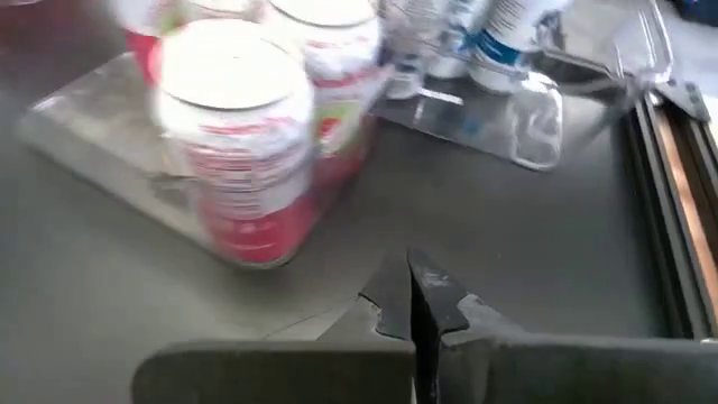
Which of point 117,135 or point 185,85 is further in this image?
point 117,135

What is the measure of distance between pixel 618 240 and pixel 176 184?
1.125 feet

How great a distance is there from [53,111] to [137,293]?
17.8cm

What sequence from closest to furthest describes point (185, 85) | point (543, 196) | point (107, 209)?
point (185, 85) < point (107, 209) < point (543, 196)

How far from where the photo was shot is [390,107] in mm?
331

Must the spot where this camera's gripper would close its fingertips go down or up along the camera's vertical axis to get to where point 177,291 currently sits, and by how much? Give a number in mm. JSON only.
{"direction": "down", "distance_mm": 35}

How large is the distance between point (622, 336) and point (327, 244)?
21.0cm

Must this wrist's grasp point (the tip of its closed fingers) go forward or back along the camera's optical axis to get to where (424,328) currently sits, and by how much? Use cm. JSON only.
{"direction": "back", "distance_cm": 3.3}

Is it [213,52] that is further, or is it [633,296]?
[633,296]

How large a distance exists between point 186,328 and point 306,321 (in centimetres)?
6.9

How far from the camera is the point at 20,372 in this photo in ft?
0.616

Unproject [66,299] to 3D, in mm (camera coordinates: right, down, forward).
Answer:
(-173, 56, 210)

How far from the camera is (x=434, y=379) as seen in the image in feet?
0.233

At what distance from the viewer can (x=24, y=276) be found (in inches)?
8.38

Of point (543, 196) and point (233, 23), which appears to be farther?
point (543, 196)

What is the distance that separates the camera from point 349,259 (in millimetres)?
249

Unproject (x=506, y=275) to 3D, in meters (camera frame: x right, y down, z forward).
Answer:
(0.103, 0.052, 0.260)

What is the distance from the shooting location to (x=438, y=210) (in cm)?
28.3

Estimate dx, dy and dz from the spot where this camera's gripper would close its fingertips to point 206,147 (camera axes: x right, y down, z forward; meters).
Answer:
(-0.073, -0.041, 0.037)

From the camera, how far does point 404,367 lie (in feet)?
0.114

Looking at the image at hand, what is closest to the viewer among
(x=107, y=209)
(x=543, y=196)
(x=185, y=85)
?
(x=185, y=85)

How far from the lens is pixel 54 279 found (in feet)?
0.704

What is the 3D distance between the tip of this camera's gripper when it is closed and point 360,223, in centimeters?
15.8

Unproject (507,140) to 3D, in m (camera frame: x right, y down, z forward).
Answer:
(0.132, -0.057, 0.333)

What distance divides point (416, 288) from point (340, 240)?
0.587 feet

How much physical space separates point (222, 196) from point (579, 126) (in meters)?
0.347

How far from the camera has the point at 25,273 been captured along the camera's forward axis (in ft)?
0.703
